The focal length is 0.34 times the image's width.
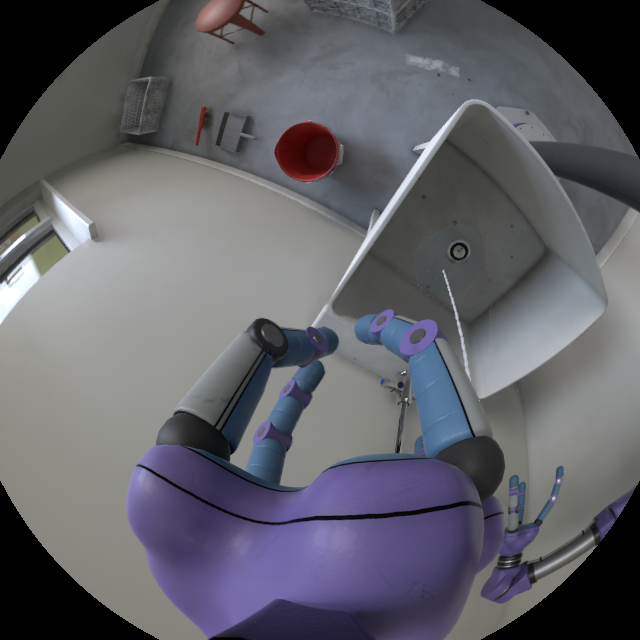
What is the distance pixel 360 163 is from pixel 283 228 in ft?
1.825

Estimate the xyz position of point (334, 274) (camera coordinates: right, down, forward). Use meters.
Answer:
(0.052, -0.162, 0.755)

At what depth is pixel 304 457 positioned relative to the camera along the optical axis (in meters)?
0.363

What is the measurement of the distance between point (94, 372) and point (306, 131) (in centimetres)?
115.6

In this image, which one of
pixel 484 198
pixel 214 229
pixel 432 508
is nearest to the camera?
pixel 432 508

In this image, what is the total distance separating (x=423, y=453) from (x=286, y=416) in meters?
0.131

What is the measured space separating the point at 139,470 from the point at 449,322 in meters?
0.786

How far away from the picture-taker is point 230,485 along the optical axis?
0.118 feet

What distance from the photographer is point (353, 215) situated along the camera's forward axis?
109.3cm

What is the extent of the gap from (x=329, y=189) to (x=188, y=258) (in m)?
0.849

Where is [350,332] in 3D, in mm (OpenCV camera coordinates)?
(68, 28, 479)

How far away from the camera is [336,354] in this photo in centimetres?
54.9

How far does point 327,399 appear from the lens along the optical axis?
1.518 ft

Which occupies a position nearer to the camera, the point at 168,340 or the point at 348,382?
the point at 168,340

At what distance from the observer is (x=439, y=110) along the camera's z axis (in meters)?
0.550

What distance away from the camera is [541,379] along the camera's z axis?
804 mm

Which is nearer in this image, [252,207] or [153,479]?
[153,479]

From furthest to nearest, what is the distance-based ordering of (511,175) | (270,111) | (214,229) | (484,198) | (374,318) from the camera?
(270,111) → (214,229) → (484,198) → (511,175) → (374,318)

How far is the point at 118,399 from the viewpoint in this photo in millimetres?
263

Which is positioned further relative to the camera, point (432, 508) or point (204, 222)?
point (204, 222)

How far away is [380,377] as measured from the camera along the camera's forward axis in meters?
0.562

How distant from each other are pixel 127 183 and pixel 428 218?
52.98 inches

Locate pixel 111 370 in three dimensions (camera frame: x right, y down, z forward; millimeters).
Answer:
(-422, 102, 282)
